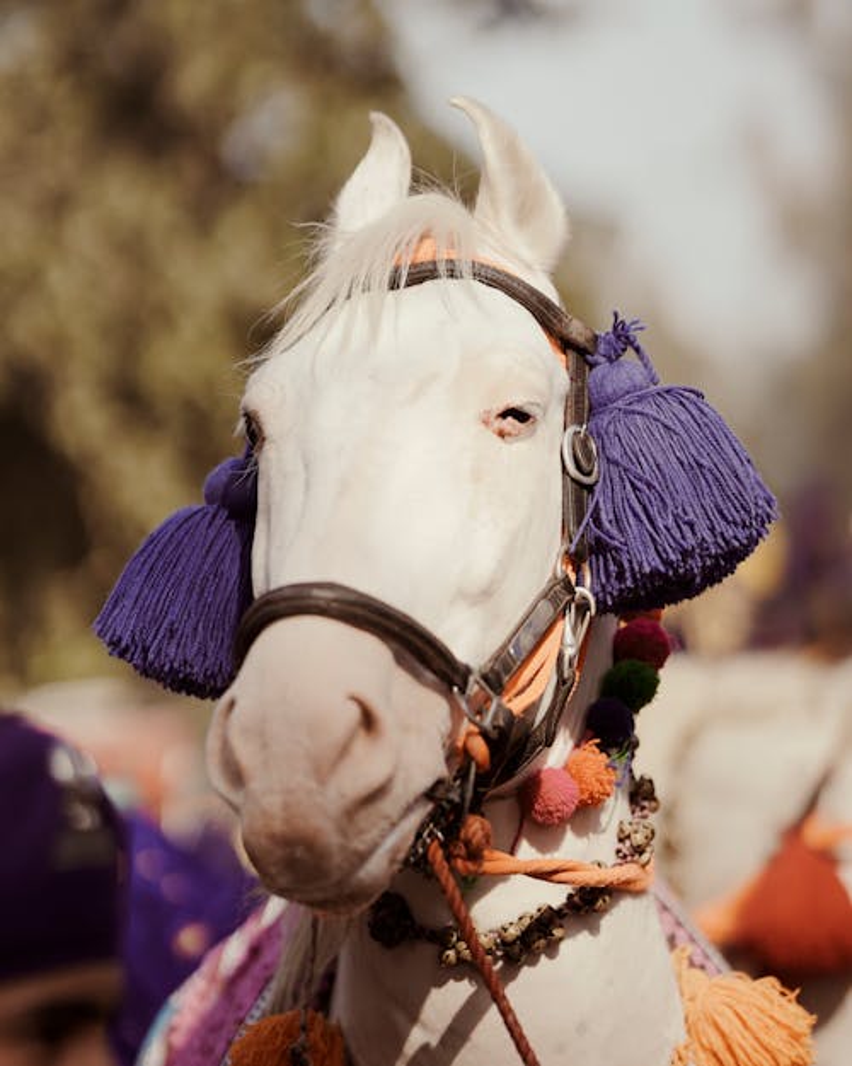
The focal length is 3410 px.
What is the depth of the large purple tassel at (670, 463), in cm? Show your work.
Edges: (616, 313), (616, 615)
Physical size ≈ 24.3 cm
Size in pixels = 615 - 313 = 302 px
Distance from the camera = focal length * physical size / size in pixels = 3410 * 24.3 / 302 = 274.4 cm
